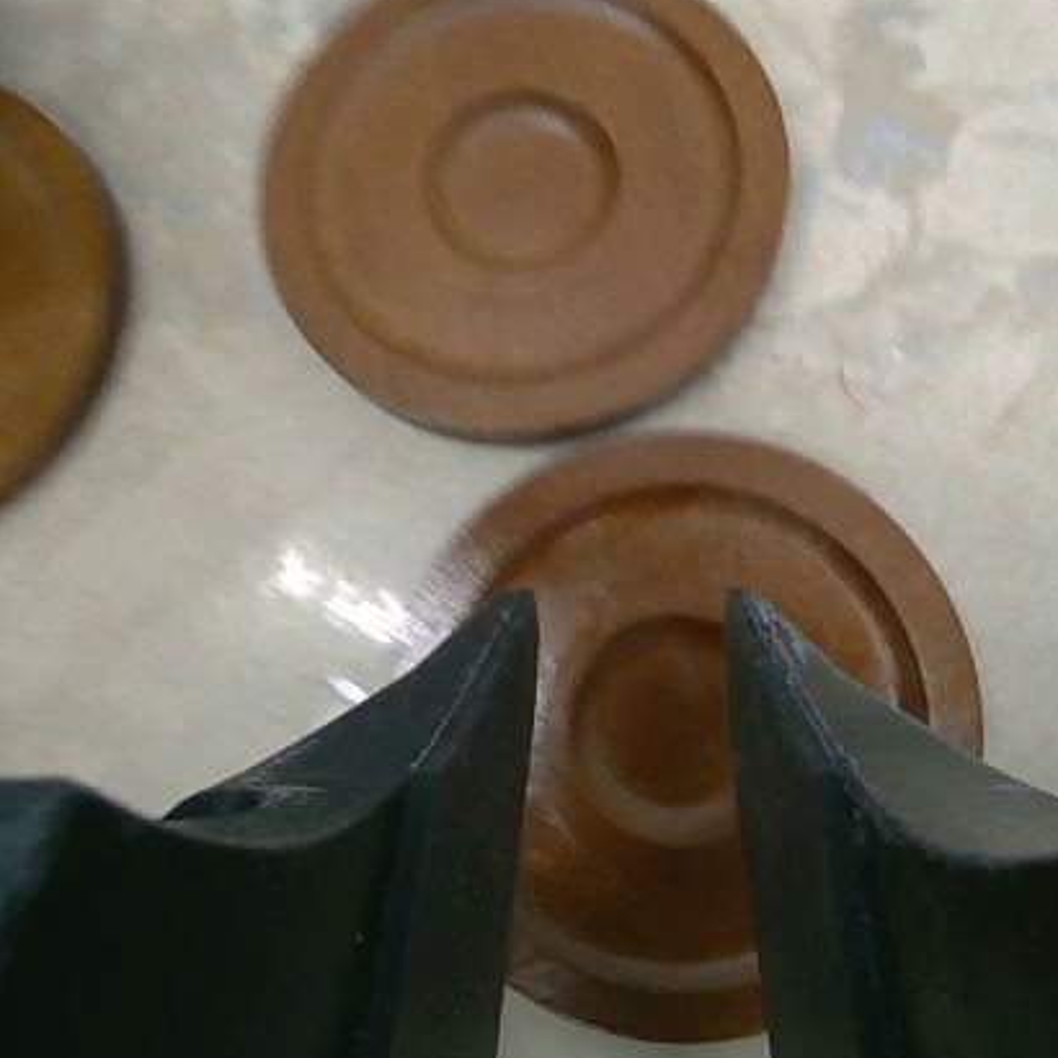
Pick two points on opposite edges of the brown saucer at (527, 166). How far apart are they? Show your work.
Real size ~ 10.7 cm
Edges: (264, 193), (785, 193)
Apparent size = 785 - 264 = 521 px
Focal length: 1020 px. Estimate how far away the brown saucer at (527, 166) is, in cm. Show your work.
Distance from the camera = focal length * real size / apparent size = 1020 * 10.7 / 521 = 20.9 cm
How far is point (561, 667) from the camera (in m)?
0.192
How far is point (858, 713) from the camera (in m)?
0.097
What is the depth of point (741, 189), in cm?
20.3
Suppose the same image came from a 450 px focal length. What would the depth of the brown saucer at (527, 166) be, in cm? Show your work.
Distance from the camera = focal length * real size / apparent size = 450 * 10.7 / 521 = 9.2 cm
